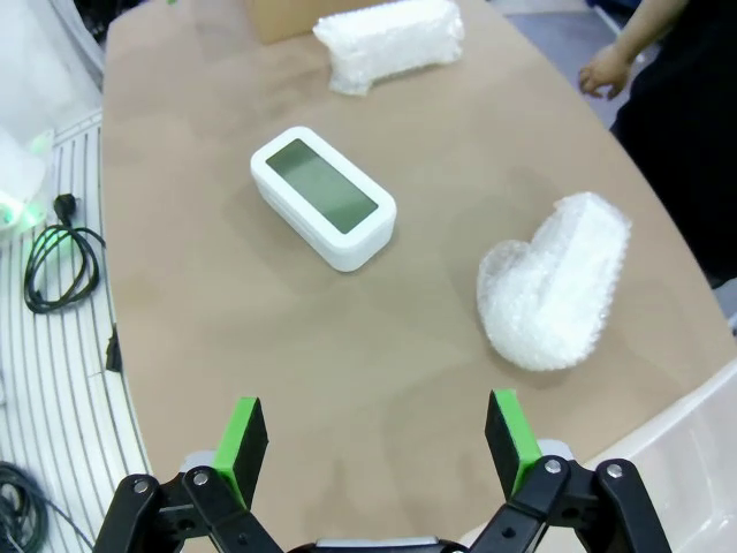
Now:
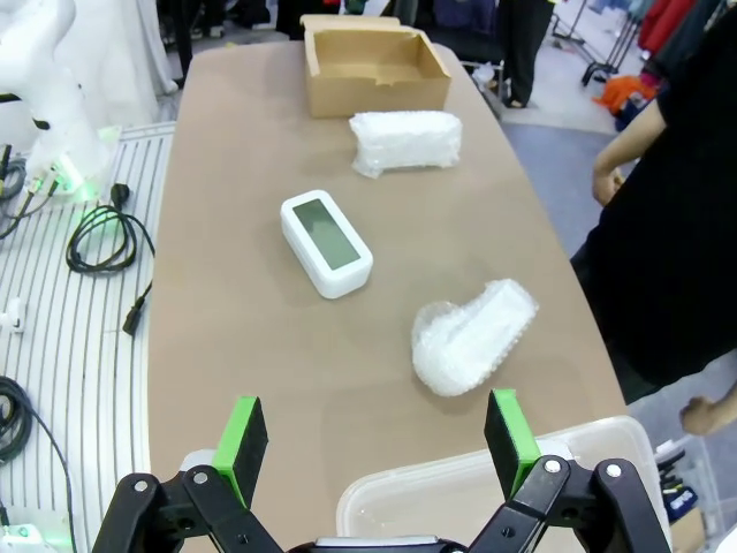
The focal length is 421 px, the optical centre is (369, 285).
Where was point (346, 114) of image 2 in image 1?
[305, 29]
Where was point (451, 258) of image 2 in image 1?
[492, 176]
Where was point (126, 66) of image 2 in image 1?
[56, 67]
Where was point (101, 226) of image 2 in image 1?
[55, 250]
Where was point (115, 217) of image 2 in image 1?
[67, 234]
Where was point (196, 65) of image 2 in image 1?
[115, 30]
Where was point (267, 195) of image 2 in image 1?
[229, 153]
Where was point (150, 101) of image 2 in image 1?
[92, 95]
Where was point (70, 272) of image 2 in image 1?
[35, 316]
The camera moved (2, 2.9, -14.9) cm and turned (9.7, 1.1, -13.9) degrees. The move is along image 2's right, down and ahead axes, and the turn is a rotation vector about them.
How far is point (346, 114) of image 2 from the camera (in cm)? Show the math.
In image 1: (305, 29)
Lens distortion: too large to triangulate
Depth by eye ≈ 69.5 cm
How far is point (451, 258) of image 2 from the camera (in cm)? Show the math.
In image 1: (492, 176)
Lens distortion: too large to triangulate
Depth by eye ≈ 57.0 cm
